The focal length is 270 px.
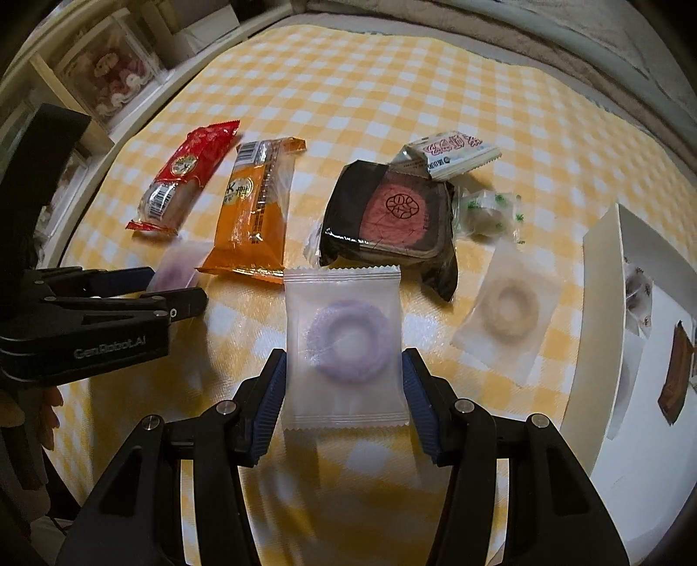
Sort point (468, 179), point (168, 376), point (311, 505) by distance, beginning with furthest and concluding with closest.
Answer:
point (468, 179)
point (168, 376)
point (311, 505)

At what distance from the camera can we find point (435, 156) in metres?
0.149

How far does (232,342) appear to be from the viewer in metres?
0.155

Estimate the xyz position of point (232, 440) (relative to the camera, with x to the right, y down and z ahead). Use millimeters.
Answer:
(-31, 43, 62)

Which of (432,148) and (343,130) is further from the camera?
(343,130)

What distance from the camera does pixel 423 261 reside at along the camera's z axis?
5.37 inches

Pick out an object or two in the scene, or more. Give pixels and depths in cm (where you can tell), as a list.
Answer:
- checked cloth (392, 87): 22.6 cm
- lilac ring (344, 344)
- white tray (597, 305)
- pale ring packet (508, 305)

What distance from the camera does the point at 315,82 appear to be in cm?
23.8

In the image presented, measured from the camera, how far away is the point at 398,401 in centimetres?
11.5

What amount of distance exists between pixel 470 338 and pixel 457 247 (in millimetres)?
58

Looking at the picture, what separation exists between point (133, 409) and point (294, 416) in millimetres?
143

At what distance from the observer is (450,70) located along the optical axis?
0.760 ft

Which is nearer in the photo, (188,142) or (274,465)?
(274,465)

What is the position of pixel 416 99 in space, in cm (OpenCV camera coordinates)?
(7.4, -18.8, 21.6)

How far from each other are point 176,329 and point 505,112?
358 mm

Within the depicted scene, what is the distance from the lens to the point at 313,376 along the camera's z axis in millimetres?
116

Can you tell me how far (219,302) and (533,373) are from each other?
20.2cm

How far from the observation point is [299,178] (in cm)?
19.4
